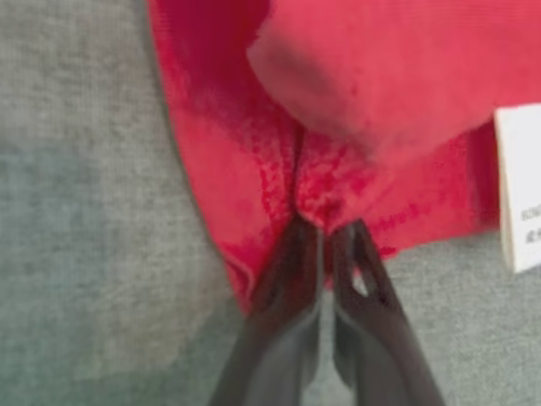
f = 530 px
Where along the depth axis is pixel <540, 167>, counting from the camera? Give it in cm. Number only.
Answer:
10.8
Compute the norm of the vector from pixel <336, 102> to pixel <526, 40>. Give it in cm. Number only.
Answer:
5.0
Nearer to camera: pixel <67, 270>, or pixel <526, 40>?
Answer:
pixel <67, 270>
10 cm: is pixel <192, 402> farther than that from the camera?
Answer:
no
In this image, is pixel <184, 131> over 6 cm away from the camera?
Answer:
yes
